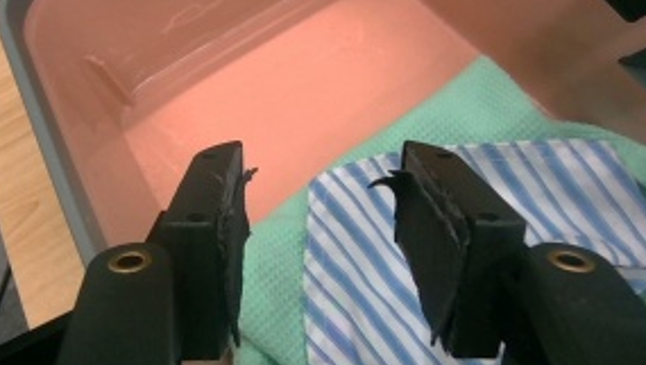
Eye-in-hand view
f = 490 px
Query: At which pixel can you see a blue-and-white striped cloth, and how far away, in centimetres? Write "n/a" for anything that's not in the picture.
Result: (x=397, y=302), 17.7 centimeters
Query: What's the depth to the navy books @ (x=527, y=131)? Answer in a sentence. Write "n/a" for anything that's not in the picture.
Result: n/a
Query: The point at (x=624, y=123) is how far from the green waffle cloth @ (x=529, y=112)? Tell me briefly. Write "n/a" for anything that's not in the picture.
Result: Estimated: 3.6 centimeters.
